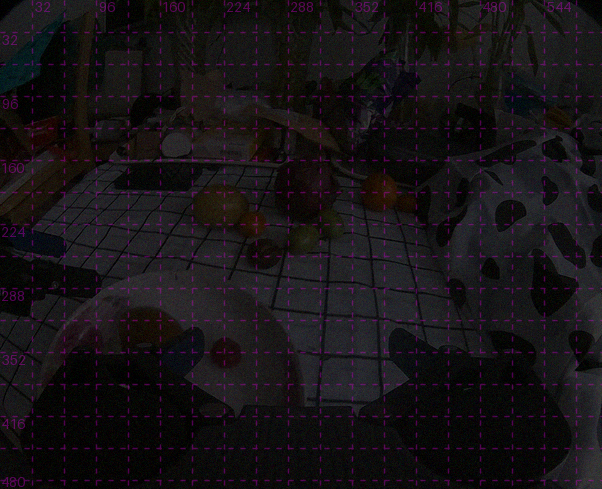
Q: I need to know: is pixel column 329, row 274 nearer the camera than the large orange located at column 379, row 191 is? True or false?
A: True
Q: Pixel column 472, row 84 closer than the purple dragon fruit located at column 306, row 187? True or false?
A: False
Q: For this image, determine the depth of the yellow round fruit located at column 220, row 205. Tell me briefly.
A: It's roughly 289 mm from the lens.
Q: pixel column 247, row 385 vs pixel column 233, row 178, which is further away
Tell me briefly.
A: My answer is pixel column 233, row 178.
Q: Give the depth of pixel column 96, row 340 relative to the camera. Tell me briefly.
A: About 187 mm.
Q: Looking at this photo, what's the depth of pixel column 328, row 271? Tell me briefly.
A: Pixel column 328, row 271 sits about 283 mm away.
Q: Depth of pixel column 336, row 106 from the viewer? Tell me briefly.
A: Close to 451 mm.
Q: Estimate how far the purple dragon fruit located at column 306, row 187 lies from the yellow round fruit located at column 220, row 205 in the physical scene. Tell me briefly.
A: I'd say 95 mm.
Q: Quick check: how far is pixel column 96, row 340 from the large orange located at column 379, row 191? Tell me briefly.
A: Best guess: 357 mm.
